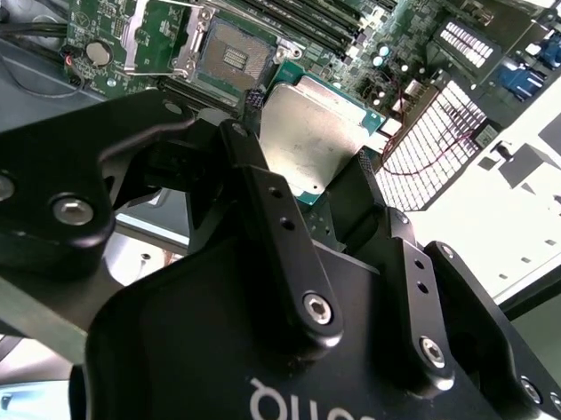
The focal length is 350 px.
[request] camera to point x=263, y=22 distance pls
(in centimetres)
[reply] It's roughly 29.5 centimetres from the lens.
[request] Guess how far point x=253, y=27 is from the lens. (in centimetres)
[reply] That's 29.8 centimetres.
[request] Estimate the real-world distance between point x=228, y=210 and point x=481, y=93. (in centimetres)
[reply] Somewhere around 22.2 centimetres.
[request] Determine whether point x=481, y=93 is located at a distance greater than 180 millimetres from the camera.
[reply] yes
